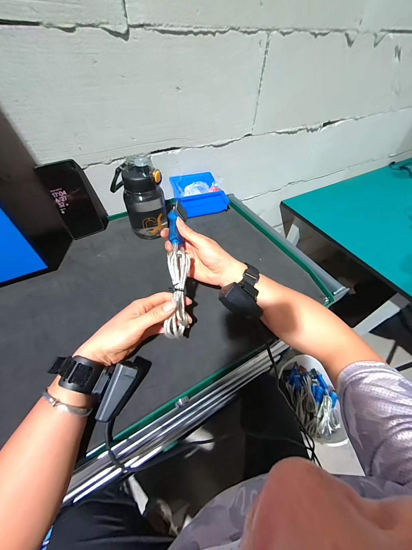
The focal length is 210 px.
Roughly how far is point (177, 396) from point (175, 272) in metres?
0.18

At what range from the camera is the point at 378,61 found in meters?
0.67

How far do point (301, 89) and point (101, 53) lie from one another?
0.53 metres

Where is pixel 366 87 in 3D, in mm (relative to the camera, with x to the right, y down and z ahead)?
(536, -625, 717)

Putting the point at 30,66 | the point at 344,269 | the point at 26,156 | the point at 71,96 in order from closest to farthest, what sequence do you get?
the point at 30,66
the point at 71,96
the point at 26,156
the point at 344,269

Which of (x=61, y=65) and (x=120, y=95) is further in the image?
(x=120, y=95)

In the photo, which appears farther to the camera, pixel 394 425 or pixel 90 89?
pixel 90 89

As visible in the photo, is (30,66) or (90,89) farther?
(90,89)

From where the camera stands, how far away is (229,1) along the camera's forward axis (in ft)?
1.32

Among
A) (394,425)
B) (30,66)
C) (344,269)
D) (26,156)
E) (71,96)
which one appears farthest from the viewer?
(344,269)

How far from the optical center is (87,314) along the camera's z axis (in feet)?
1.28

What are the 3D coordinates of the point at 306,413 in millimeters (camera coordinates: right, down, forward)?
(402, 557, 862)

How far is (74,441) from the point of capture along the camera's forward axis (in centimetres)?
25.0

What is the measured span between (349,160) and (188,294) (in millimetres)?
1019

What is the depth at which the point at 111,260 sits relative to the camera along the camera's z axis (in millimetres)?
472

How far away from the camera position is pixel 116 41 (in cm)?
36.2

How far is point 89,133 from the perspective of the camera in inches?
16.96

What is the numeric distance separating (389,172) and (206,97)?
1154 millimetres

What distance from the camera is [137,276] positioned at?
1.476 ft

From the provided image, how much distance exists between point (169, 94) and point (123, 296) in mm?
431

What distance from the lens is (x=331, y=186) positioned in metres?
1.18

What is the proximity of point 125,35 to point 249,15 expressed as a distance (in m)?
0.26

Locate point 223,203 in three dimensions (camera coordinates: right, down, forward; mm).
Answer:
(47, -192, 578)
